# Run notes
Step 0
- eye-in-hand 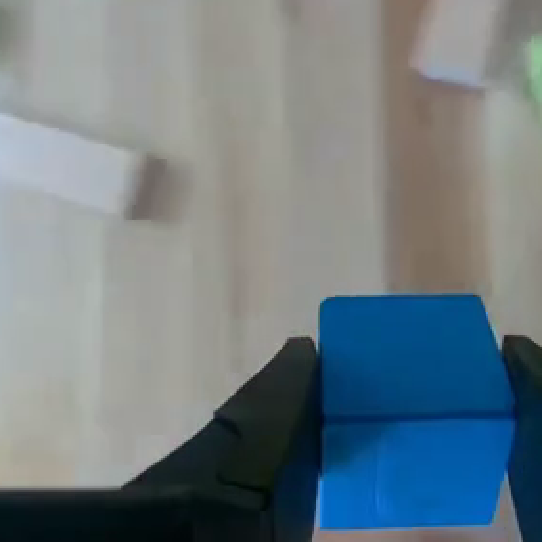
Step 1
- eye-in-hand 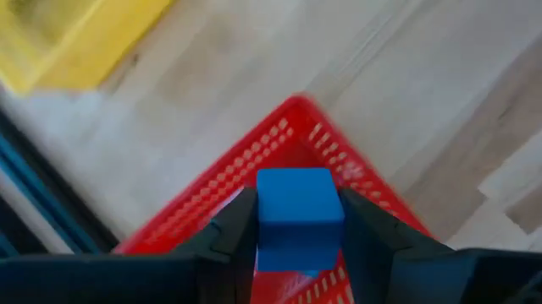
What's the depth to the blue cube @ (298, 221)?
8.8 centimetres
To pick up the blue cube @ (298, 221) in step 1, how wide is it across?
2.7 centimetres
